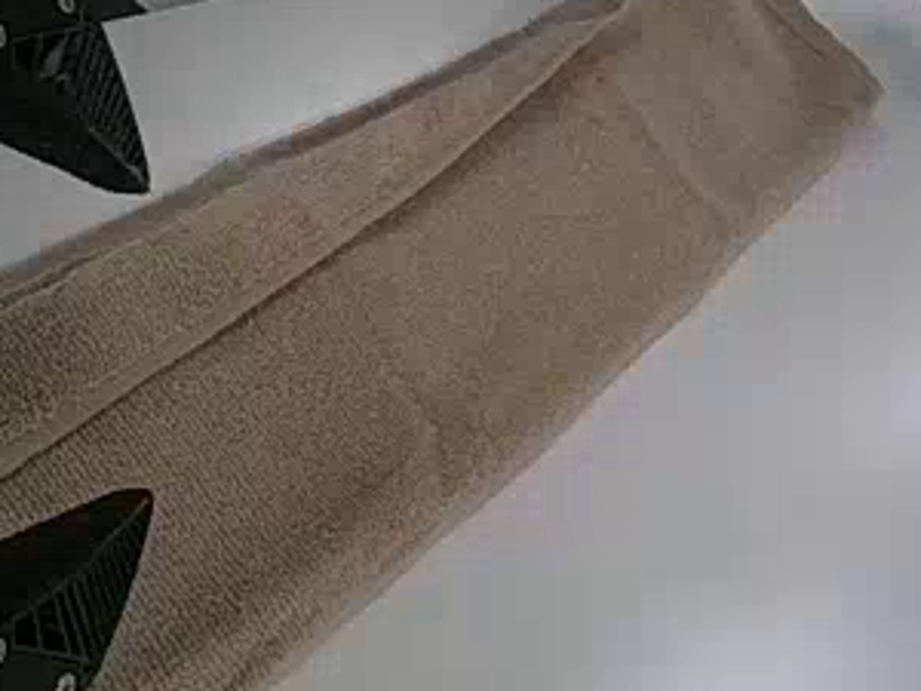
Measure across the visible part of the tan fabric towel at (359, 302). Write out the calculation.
Actual span ≈ 15.6 cm
Opposite edges: (285, 141), (459, 521)
Apparent span = √((459 - 285)² + (521 - 141)²) = 418 px
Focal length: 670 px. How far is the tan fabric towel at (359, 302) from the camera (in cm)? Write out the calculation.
Depth = focal length × actual span / apparent span = 670 × 15.6 / 418 = 25.0 cm
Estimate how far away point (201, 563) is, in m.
0.193
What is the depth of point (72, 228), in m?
0.219
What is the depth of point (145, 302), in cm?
21.2
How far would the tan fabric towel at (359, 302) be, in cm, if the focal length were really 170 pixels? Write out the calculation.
Depth = focal length × actual span / apparent span = 170 × 15.6 / 418 = 6.3 cm
